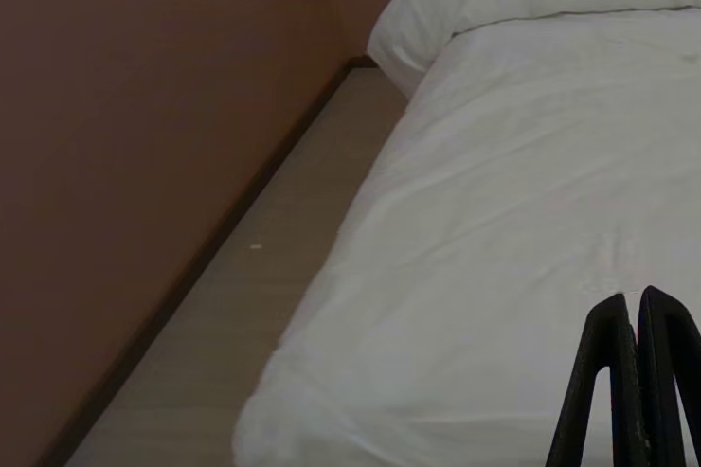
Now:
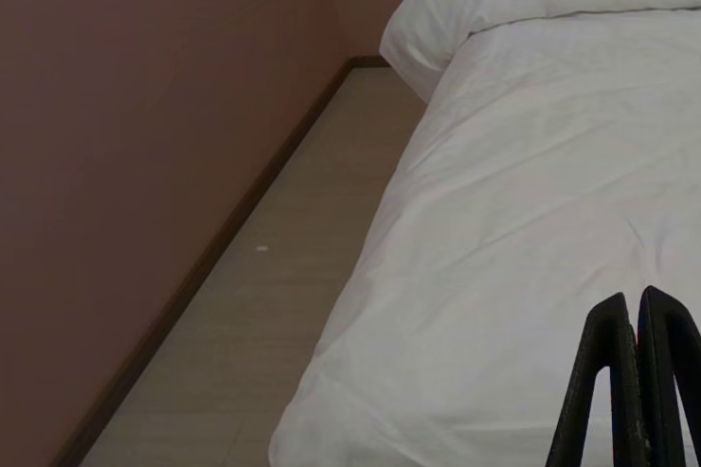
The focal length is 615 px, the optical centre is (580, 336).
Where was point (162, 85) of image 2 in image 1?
[157, 85]
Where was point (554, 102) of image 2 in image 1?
[529, 102]
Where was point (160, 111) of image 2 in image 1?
[155, 110]
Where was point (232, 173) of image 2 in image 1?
[228, 172]
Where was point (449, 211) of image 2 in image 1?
[417, 209]
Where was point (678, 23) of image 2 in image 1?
[660, 22]
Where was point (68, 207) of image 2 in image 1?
[61, 205]
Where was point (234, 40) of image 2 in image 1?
[230, 40]
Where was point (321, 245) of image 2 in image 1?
[314, 243]
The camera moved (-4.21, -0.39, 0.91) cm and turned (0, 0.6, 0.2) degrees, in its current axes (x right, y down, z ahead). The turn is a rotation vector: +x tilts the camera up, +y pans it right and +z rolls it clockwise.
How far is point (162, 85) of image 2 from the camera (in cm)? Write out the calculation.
Match in image 1: (157, 85)
Lens distortion: too large to triangulate
Estimated depth ≈ 138.0 cm
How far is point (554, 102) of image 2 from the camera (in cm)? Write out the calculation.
Match in image 1: (529, 102)
Lens distortion: small
Corrected for the turn = (529, 102) rotated by (0, -0.6, -0.2) degrees = (522, 102)
Parallax in x = 522 - 554 = -32 px
Pixels from centre = 522 - 580 = -58 px
Depth = (focal length × move right - pixels from centre × move ahead) / parallax = (615 × (-4.21) - (-58) × 0.91) / (-32) = (-2589.15 - (-52.78)) / (-32) = -2536.37 / (-32) = 79.3 cm
